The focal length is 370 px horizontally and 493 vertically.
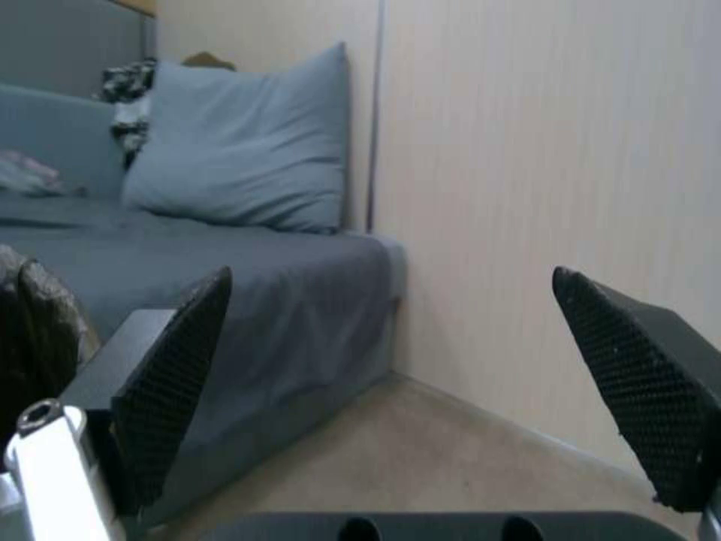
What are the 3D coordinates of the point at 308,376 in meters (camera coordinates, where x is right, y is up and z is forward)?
(-0.106, -0.154, 0.714)

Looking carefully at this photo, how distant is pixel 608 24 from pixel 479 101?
26.7 cm

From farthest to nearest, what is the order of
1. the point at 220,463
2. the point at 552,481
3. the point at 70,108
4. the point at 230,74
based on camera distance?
the point at 70,108
the point at 230,74
the point at 552,481
the point at 220,463

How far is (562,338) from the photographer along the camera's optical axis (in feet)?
2.755

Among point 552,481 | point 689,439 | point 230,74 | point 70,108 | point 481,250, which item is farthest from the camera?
point 70,108

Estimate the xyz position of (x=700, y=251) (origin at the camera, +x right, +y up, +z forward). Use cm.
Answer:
(63.2, 2.7, 68.0)

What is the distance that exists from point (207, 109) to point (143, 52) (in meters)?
0.863

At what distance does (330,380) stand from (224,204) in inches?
18.47

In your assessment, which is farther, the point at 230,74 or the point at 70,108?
the point at 70,108

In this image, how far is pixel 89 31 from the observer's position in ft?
4.815

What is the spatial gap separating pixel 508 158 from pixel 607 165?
0.655ft

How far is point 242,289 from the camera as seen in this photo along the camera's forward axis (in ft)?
1.949

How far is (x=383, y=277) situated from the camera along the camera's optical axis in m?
0.947

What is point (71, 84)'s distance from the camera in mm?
1443

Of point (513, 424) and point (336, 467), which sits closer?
point (336, 467)

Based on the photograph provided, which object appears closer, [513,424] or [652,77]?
[652,77]

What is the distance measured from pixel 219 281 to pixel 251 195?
2.940 ft

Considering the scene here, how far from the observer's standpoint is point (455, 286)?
0.972 meters

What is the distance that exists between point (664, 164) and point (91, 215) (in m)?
1.238

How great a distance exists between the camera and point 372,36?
3.338ft

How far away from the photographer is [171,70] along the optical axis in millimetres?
1147

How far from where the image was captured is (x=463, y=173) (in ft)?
3.023

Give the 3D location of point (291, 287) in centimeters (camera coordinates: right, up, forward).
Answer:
(-13.1, -2.3, 66.9)
